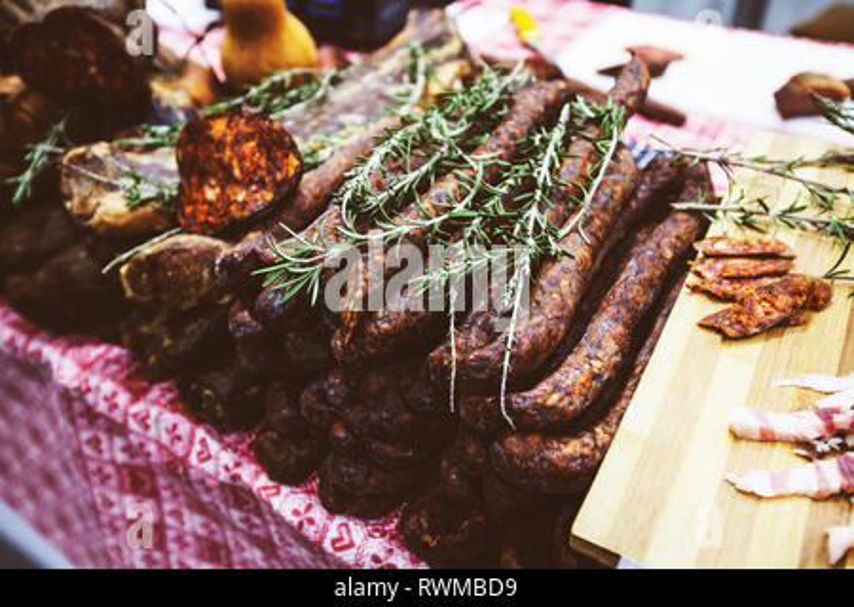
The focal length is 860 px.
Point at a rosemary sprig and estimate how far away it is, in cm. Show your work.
Position in the image: (399, 148)
Edges: (276, 287), (522, 73)
Span in the image = sqrt((522 - 276)^2 + (287 - 73)^2) = 326 px
True span: about 22.2 cm
Distance = focal length * true span / span in the image = 860 * 22.2 / 326 = 58.6 cm
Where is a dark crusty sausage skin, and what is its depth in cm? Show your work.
Position in the image: (558, 272)
Edges: (479, 389), (646, 71)
Span in the image = sqrt((646 - 479)^2 + (389 - 71)^2) = 359 px
True span: about 20.7 cm
Distance = focal length * true span / span in the image = 860 * 20.7 / 359 = 49.6 cm
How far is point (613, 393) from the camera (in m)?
0.516
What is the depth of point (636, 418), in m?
0.491
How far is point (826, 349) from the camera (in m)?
0.514
